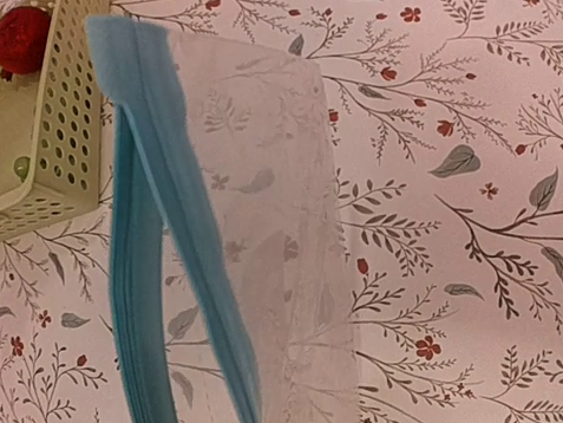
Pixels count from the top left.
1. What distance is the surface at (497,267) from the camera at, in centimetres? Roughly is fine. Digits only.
21
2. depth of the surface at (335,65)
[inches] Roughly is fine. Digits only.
11
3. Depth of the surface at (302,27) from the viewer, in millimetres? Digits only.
294
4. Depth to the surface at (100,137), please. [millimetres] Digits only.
312
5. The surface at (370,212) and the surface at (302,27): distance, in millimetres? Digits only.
157
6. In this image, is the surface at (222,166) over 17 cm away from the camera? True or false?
true
